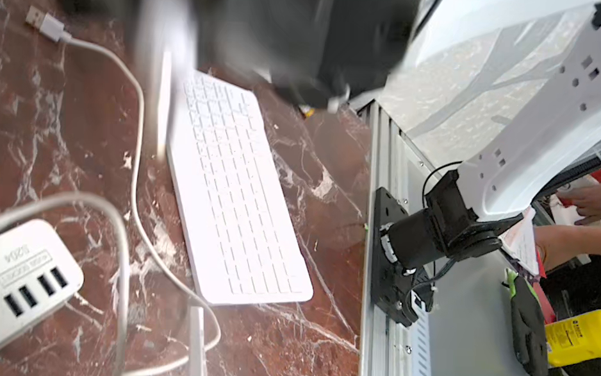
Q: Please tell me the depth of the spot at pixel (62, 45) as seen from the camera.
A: 35.6 centimeters
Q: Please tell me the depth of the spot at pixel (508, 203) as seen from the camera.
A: 48.7 centimeters
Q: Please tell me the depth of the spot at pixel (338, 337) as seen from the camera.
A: 45.9 centimeters
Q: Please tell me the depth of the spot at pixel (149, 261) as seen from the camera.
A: 32.0 centimeters
